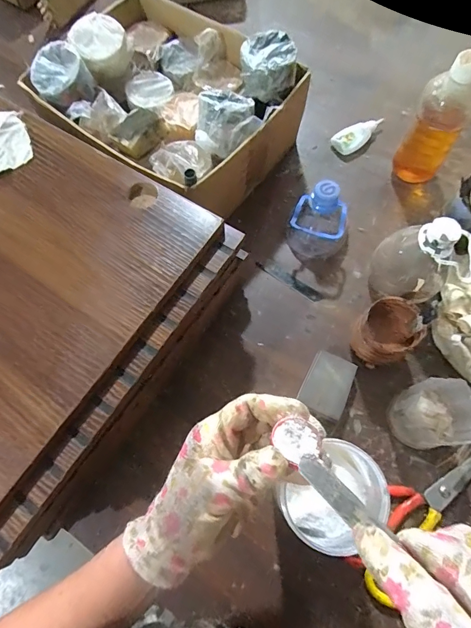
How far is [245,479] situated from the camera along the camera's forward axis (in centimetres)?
24.7

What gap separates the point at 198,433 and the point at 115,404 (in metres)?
0.103

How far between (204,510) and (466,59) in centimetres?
50.6

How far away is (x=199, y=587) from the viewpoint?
39.0 centimetres

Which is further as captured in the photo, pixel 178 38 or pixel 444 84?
pixel 178 38

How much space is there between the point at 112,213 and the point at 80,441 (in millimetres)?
231

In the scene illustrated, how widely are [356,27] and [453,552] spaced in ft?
2.673

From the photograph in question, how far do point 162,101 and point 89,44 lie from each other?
0.381 ft

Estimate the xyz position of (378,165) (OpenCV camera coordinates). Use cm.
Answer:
(22.0, -22.8, 59.0)

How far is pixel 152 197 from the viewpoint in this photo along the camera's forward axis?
407 mm

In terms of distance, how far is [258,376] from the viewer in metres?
0.475

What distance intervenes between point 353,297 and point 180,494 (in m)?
0.349

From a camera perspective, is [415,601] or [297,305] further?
[297,305]

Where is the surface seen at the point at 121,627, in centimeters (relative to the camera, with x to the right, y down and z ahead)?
(-7.9, 21.7, 26.1)

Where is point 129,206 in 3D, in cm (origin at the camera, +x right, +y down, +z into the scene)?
(-11.4, -11.5, 40.5)

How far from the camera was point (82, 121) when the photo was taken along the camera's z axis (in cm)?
47.8

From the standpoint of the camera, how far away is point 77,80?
1.567ft

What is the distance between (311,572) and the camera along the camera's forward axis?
0.402 metres

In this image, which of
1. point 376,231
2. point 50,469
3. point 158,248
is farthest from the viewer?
point 376,231

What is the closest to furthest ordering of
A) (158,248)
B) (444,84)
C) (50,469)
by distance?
(50,469) < (158,248) < (444,84)

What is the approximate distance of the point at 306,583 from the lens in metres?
0.399

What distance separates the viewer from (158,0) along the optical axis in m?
0.560

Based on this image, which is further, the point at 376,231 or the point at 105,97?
the point at 376,231
